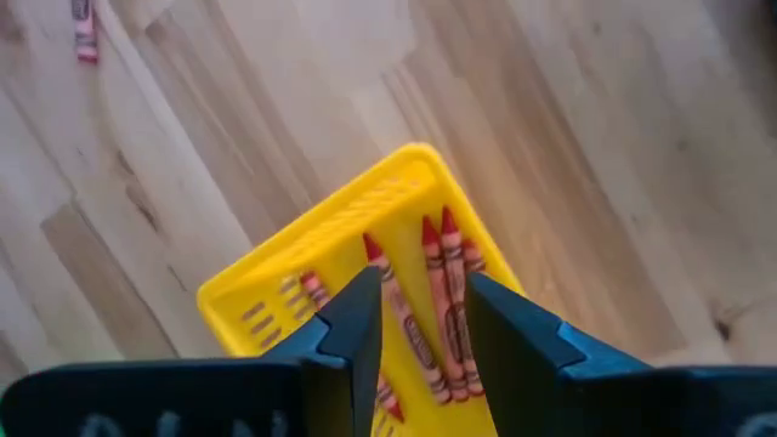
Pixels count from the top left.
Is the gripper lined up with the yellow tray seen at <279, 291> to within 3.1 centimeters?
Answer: No.
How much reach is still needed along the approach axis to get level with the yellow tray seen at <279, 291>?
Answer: About 0.067 meters.
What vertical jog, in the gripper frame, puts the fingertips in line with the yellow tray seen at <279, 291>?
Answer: 0.042 meters down.
